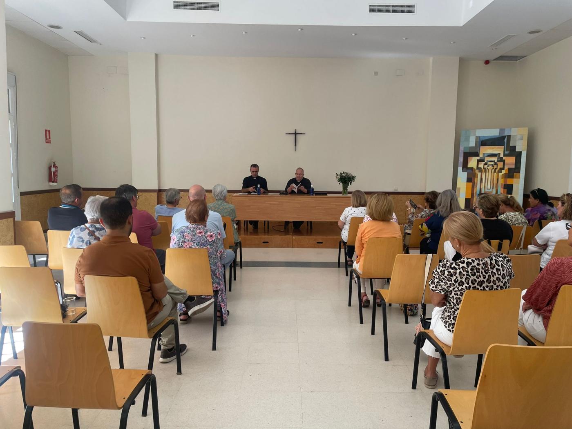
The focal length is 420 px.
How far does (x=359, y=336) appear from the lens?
11.3 feet

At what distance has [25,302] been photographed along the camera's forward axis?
2504mm

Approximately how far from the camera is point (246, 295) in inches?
178

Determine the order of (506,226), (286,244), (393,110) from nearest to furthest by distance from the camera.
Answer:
(506,226) → (286,244) → (393,110)

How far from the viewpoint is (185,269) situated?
10.5ft

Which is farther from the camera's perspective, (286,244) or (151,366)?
(286,244)

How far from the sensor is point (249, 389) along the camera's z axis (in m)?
2.60

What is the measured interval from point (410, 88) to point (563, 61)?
8.72ft

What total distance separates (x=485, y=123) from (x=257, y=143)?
484 centimetres

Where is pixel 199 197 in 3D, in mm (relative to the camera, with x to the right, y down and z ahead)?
(-889, -171, 4336)

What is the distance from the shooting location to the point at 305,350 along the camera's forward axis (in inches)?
125

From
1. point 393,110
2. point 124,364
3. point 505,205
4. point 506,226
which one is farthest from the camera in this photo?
point 393,110

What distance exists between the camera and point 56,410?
2369 millimetres

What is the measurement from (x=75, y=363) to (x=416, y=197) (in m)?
8.24

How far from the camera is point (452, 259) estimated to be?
3.29 metres

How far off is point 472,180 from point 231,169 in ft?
16.5

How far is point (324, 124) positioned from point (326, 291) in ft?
16.5

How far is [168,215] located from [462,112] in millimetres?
6657

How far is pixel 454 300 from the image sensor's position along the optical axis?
2279 millimetres

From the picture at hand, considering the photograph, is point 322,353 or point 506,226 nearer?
point 322,353

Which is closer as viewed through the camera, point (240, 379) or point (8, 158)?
point (240, 379)

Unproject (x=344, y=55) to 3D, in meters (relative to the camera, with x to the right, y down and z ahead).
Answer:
(1.19, -3.22, 8.48)

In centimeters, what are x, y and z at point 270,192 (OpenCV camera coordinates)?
(-30, -43, 822)
